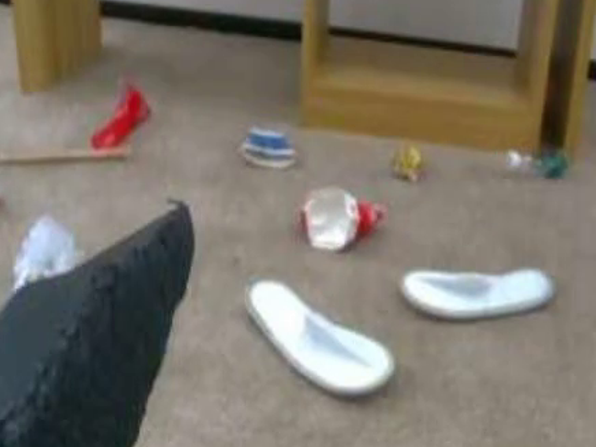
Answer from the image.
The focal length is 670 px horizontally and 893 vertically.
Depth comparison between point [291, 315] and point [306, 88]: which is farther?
point [306, 88]
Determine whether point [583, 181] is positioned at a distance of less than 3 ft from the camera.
No
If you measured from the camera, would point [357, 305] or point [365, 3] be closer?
point [357, 305]
